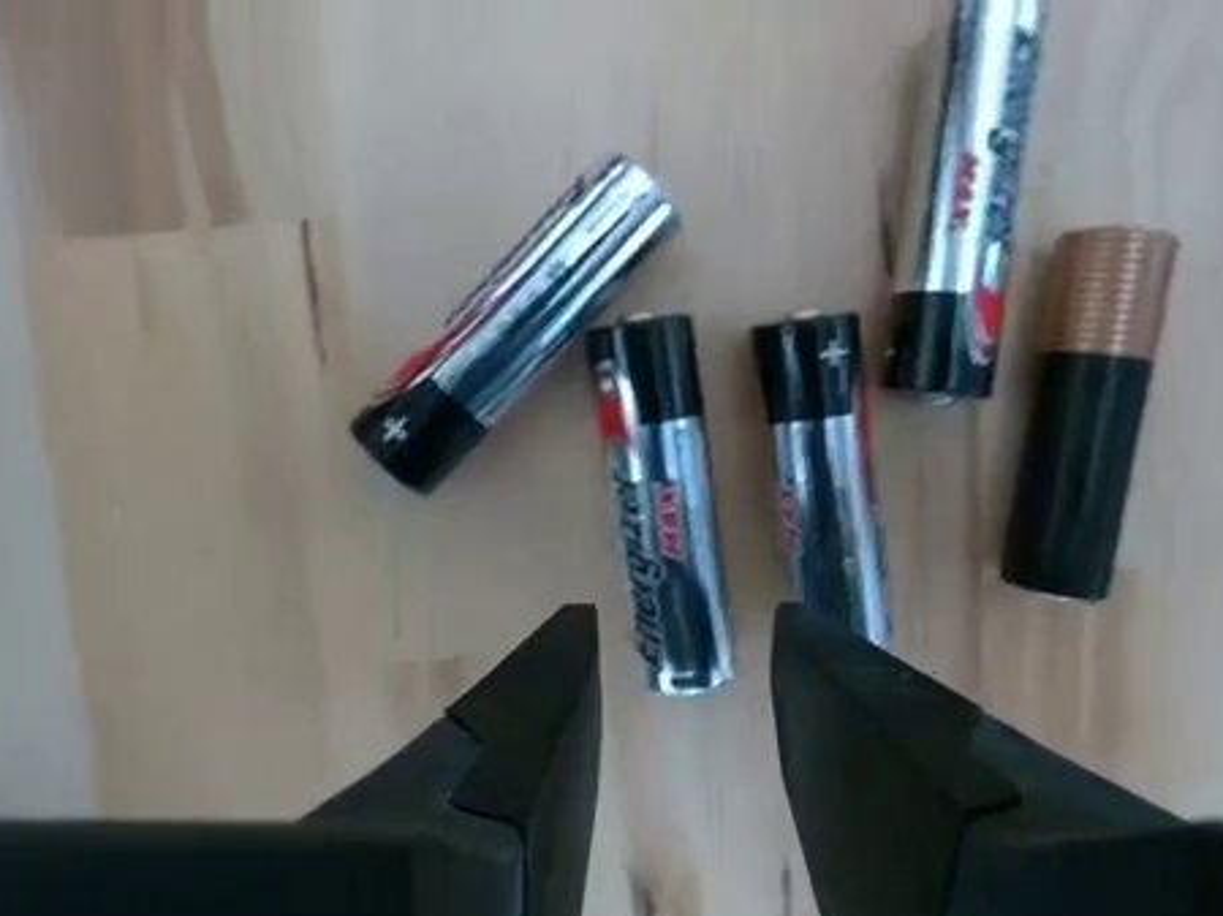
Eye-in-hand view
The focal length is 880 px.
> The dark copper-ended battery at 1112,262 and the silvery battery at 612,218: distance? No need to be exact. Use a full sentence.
As the crow flies, the dark copper-ended battery at 1112,262 to the silvery battery at 612,218 is 7 centimetres.
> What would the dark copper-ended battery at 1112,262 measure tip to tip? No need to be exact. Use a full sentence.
Judging from the image, the dark copper-ended battery at 1112,262 is about 5 centimetres long.
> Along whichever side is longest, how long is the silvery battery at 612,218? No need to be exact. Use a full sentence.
Lengthwise, the silvery battery at 612,218 comes in at around 5 centimetres.
